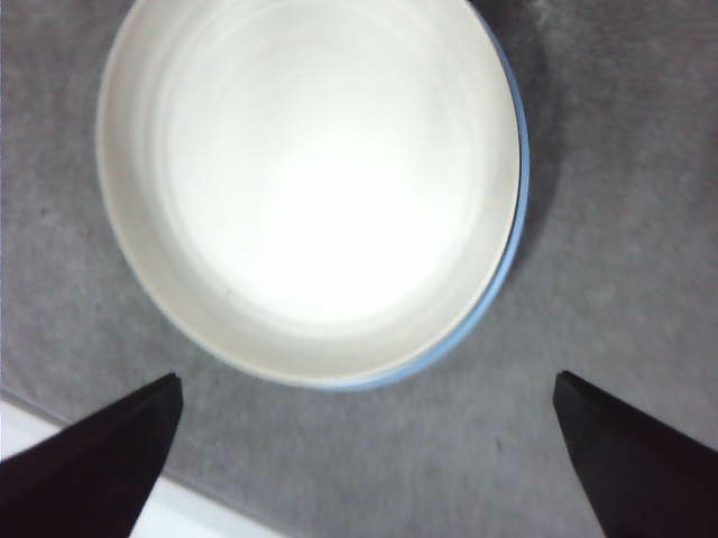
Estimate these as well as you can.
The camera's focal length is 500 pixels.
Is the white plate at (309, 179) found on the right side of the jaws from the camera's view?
no
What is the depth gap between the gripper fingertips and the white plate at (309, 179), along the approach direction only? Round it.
6 in
